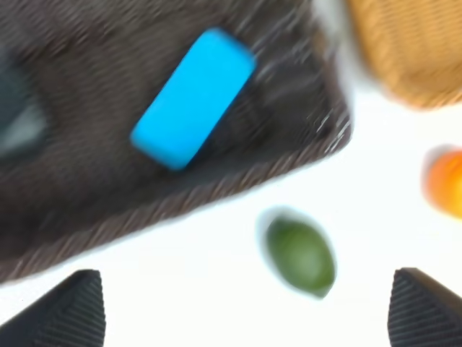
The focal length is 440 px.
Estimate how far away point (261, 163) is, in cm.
29.4
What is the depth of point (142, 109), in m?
0.363
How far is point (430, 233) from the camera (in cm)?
42.1
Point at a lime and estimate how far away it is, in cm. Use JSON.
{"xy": [301, 256], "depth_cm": 34.8}
